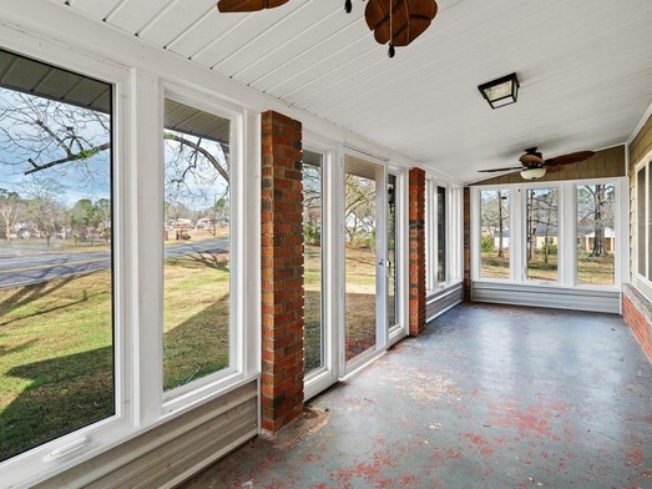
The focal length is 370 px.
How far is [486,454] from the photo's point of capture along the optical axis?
2.51 m

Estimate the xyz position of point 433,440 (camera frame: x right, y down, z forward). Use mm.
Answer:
(766, 1403, 2677)

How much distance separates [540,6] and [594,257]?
612cm

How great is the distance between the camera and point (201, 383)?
2.46m

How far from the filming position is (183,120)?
237 centimetres

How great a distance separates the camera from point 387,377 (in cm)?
385

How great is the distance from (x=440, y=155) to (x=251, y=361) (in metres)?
3.94

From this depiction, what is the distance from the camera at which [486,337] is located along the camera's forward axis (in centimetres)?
525

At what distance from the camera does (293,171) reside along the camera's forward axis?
2944 mm

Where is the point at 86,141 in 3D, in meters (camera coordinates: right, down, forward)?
(-1.20, -0.52, 1.87)

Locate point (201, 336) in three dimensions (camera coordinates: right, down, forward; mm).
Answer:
(-835, 613, 2506)

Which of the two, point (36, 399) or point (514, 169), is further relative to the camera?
point (514, 169)

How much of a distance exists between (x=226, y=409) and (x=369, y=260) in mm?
2513

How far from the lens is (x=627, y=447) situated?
101 inches

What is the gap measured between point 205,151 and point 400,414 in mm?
2536

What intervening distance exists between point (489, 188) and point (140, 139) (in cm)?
716

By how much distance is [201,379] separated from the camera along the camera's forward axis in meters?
2.47

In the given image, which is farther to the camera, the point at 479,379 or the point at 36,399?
the point at 479,379

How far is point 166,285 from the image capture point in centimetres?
224

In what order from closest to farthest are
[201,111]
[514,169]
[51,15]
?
[51,15] < [201,111] < [514,169]

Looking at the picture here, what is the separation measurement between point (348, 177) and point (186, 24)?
2579mm

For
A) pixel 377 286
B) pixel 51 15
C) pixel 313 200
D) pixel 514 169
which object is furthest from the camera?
pixel 514 169

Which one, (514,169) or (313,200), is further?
(514,169)
